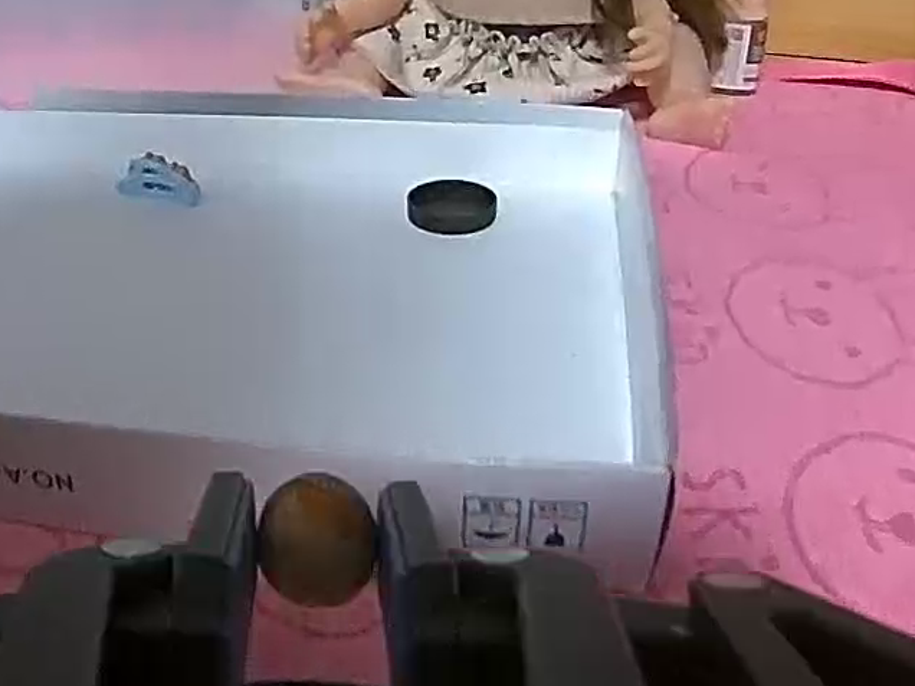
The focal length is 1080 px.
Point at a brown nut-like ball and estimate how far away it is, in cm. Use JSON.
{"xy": [312, 519], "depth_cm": 13.0}
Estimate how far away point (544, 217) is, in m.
0.39
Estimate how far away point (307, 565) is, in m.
0.13
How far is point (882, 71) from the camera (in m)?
0.52
